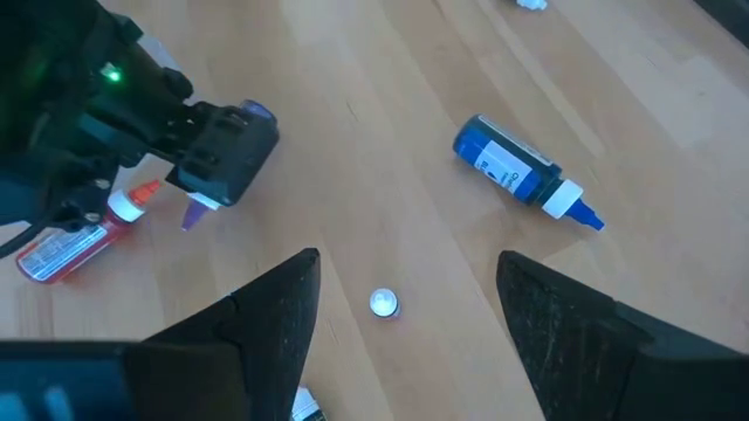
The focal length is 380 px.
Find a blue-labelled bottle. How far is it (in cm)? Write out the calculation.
Pixel: (521, 170)
Edge pixels: (463, 129), (602, 228)
Size in pixels = sqrt((602 - 463)^2 + (228 - 129)^2) = 171 px
Actual size: about 11.9 cm
Distance = focal length * actual size / size in pixels = 380 * 11.9 / 171 = 26.4 cm
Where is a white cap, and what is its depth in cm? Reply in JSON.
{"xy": [383, 299], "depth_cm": 25.0}
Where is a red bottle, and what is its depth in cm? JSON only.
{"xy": [61, 252], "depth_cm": 30.6}
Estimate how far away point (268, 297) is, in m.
0.078
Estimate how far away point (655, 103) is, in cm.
30.6
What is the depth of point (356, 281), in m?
0.292
